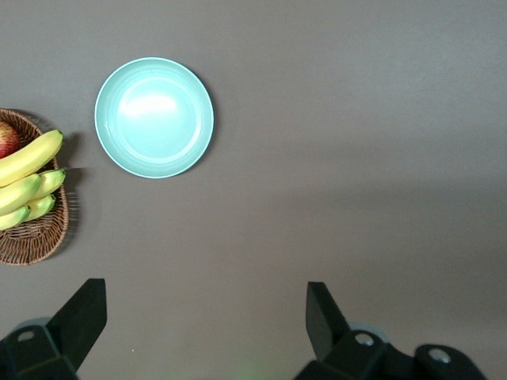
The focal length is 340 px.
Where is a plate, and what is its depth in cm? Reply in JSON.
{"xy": [153, 111], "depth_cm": 57.8}
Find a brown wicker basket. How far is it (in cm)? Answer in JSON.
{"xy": [26, 244], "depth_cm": 61.7}
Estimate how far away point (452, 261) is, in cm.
62.3
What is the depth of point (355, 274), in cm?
63.0
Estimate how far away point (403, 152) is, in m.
0.590
